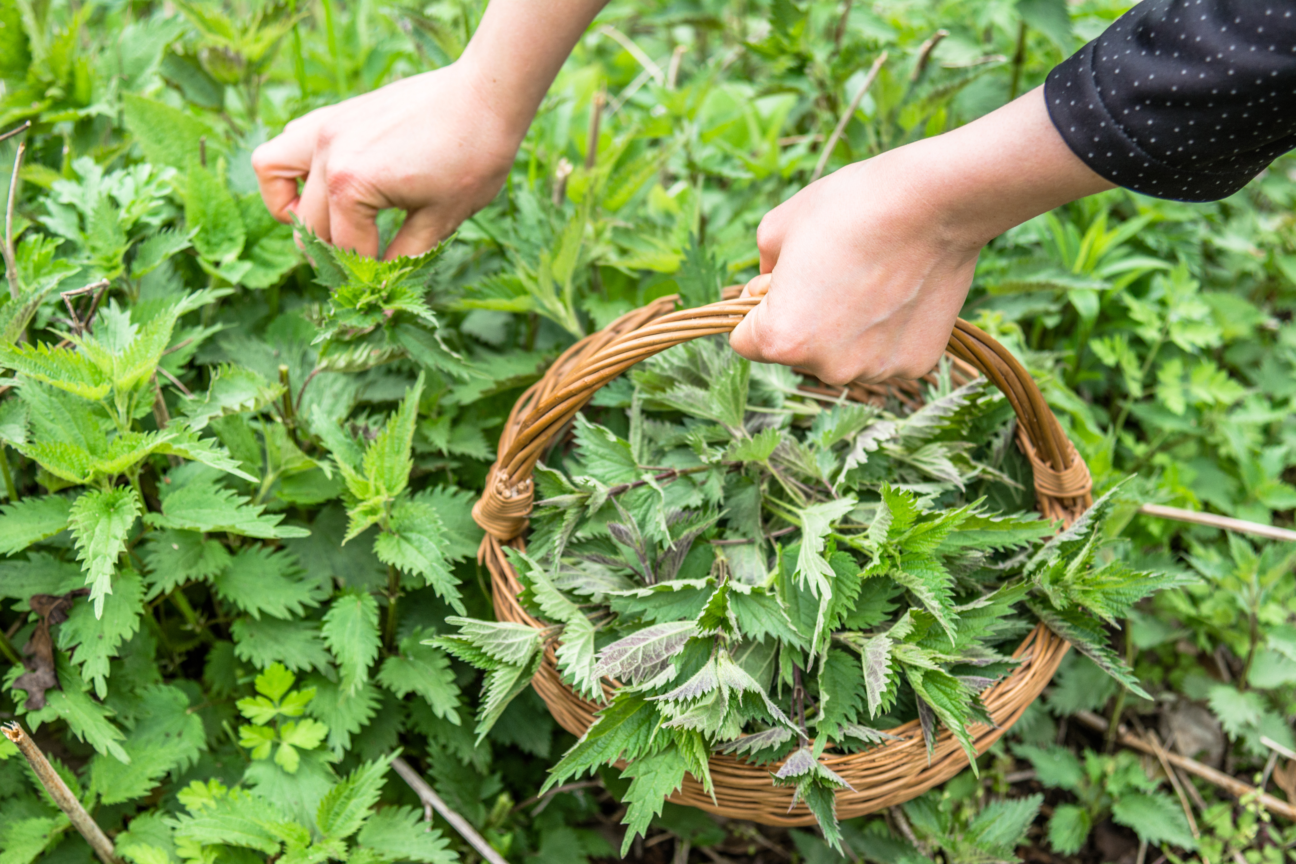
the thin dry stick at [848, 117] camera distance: 61.6 cm
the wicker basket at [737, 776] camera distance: 43.3 cm
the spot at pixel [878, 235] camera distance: 36.8 cm
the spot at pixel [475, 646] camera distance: 43.4 cm
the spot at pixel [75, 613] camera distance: 44.7 cm
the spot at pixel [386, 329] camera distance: 47.0 cm
